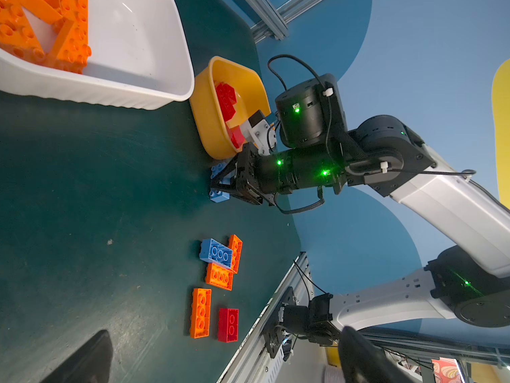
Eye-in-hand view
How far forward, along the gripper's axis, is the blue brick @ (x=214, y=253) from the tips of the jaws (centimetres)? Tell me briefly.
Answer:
23.3 centimeters from the fingertips.
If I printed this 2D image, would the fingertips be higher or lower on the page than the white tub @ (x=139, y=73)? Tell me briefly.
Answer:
In the 2D image, the fingertips appear lower than the white tub @ (x=139, y=73).
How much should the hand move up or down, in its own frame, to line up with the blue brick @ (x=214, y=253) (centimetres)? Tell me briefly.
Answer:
It's 15.4 centimeters down.
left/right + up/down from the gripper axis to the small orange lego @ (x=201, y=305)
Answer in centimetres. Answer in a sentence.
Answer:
It's 3.7 centimeters left and 20.0 centimeters down in the gripper's frame.
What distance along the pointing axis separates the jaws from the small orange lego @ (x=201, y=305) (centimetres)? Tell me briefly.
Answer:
The small orange lego @ (x=201, y=305) is 17.6 centimeters ahead.
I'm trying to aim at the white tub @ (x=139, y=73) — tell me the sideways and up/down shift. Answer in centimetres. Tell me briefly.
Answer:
Go 12.1 centimeters left and 9.2 centimeters up.
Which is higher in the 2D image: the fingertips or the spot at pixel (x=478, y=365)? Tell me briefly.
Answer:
In the 2D image, the fingertips appear higher than the spot at pixel (x=478, y=365).
